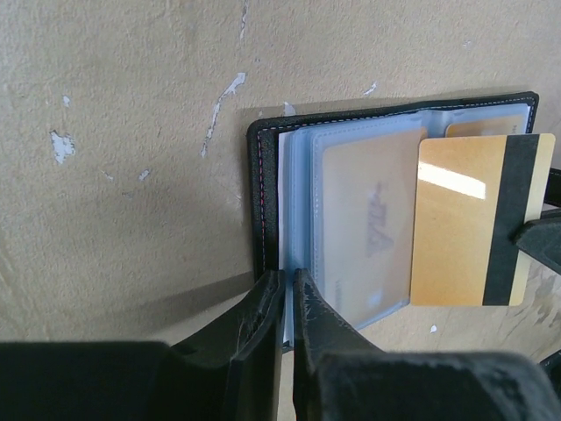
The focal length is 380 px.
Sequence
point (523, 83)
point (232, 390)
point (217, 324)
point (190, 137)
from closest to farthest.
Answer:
point (232, 390) < point (217, 324) < point (190, 137) < point (523, 83)

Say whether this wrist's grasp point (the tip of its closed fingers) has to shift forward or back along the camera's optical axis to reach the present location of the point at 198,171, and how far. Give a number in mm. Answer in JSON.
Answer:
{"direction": "back", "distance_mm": 21}

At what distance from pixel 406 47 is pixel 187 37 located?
8.6 cm

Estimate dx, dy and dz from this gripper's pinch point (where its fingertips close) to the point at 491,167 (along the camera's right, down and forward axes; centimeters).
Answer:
(8.4, -4.4, 0.2)

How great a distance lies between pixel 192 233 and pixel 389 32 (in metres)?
0.105

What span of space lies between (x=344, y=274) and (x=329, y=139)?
0.185 ft

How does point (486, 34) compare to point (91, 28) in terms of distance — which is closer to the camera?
point (91, 28)

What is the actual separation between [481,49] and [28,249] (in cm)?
19.2

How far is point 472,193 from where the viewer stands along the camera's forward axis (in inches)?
6.11

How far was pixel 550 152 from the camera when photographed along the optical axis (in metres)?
0.143

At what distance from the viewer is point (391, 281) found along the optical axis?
170mm

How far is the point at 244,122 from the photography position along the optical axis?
12.9 centimetres

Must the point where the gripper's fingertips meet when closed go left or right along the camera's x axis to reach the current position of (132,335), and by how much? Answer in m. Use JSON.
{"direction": "left", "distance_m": 0.055}

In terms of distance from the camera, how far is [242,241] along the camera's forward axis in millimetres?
143

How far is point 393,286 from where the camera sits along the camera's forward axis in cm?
17.1

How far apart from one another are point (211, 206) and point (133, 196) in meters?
0.025

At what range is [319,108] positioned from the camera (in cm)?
13.9

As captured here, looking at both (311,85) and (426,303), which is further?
(426,303)

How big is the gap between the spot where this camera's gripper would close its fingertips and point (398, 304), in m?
0.064

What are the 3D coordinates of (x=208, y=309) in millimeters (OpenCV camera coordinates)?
(-27, 38, 146)

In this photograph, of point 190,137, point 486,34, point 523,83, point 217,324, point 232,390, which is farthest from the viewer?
point 523,83

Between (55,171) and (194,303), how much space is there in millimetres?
64

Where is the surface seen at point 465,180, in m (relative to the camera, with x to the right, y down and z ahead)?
(0.078, -0.013, 0.154)

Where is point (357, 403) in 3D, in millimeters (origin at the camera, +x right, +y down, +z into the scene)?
(6, 15, 29)

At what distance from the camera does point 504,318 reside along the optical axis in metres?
0.258

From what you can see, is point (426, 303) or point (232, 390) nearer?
point (232, 390)

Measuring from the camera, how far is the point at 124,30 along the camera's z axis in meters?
0.106
